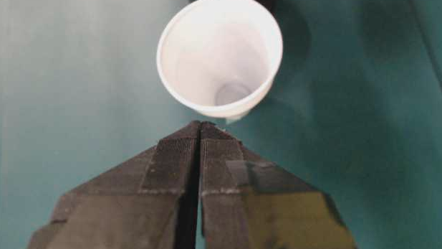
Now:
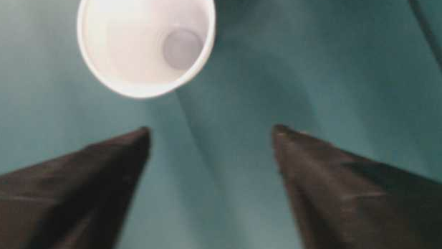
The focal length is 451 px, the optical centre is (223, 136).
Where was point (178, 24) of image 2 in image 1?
[235, 77]
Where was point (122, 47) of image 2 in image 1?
[187, 75]
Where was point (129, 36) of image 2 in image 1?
[194, 69]
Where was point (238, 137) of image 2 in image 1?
hidden
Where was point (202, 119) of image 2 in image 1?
hidden
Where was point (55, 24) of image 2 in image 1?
[125, 57]
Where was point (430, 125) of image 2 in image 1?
out of view
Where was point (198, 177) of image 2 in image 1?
hidden
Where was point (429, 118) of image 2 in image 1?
out of view
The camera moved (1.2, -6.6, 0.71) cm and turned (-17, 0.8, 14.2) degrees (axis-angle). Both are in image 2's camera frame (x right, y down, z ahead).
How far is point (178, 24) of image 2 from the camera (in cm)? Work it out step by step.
In image 1: (235, 77)
Lens distortion: small
Corrected for the turn = (235, 77) rotated by (17, -0.8, -14.2) degrees = (196, -68)
Shift in y = -68 - 24 = -92 px
Pixels from centre = -68 - 136 = -204 px
Depth = (focal length · move down - pixels from centre · move ahead) / shift = (451 · (-6.6) - (-204) · 0.71) / (-92) = (-2976.6 - (-144.84)) / (-92) = -2831.76 / (-92) = 30.8 cm
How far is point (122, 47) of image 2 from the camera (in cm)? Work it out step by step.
In image 1: (187, 75)
Lens distortion: small
Corrected for the turn = (187, 75) rotated by (17, -0.8, -14.2) degrees = (145, -57)
Shift in y = -57 - 47 = -104 px
Pixels from centre = -57 - 136 = -193 px
Depth = (focal length · move down - pixels from centre · move ahead) / shift = (451 · (-6.6) - (-193) · 0.71) / (-104) = (-2976.6 - (-137.03)) / (-104) = -2839.57 / (-104) = 27.3 cm
